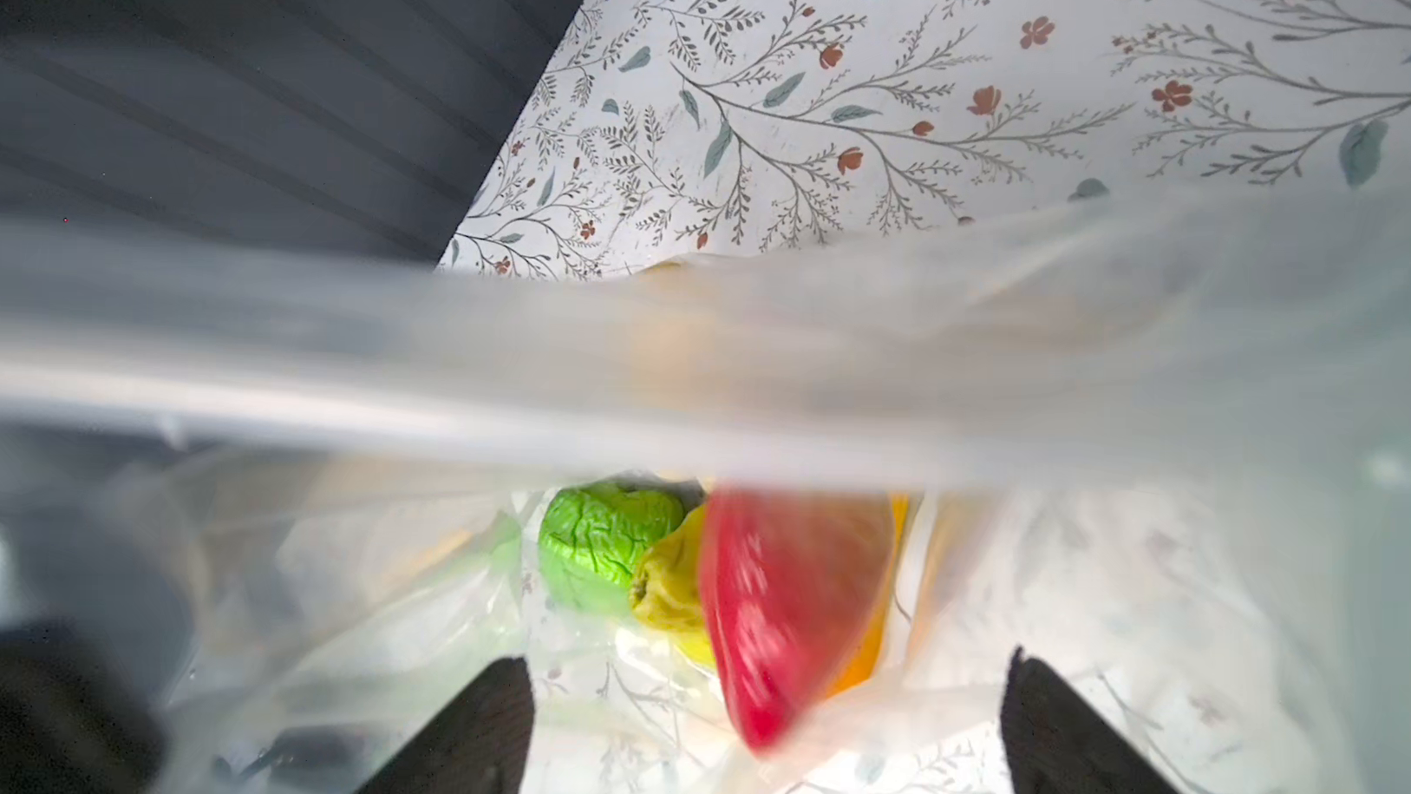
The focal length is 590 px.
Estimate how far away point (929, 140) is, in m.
0.311
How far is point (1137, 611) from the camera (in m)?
0.215
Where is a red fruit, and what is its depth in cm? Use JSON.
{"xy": [795, 645], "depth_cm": 18.4}
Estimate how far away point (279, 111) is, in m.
0.441
